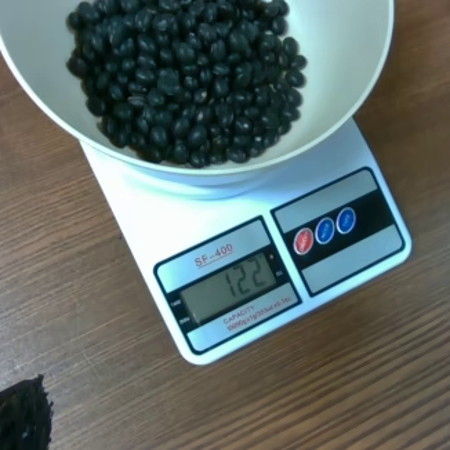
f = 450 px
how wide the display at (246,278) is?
Looks like 2.0 cm.
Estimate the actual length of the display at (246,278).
It comes to about 5.1 cm.
